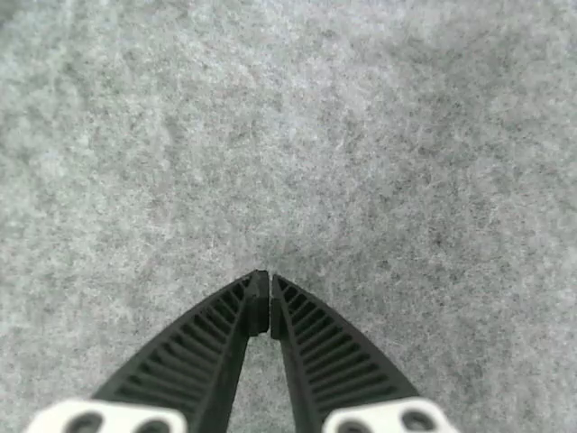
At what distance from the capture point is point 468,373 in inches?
5.40

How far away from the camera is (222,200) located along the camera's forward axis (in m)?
0.139

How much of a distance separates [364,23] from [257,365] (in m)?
0.126

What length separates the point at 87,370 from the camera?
13.3 centimetres

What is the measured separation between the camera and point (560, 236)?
0.468 ft

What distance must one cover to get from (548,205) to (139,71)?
5.94 inches

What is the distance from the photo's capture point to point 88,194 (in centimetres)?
13.8

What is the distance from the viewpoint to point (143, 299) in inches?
5.33

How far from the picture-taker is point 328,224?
0.140 m

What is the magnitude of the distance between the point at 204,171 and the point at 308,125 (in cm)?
4.0

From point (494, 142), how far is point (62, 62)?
0.154m

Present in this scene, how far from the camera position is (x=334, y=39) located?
0.146 metres

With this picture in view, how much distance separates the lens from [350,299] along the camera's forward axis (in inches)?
5.43

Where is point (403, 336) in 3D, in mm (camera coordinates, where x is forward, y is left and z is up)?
(137, -36, -40)

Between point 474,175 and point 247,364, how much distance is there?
0.333ft

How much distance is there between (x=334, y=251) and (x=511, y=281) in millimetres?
62

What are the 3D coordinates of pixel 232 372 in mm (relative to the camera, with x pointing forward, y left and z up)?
(98, 16, -37)

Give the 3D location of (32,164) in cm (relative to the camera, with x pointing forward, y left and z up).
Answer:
(13.8, 9.0, 1.8)
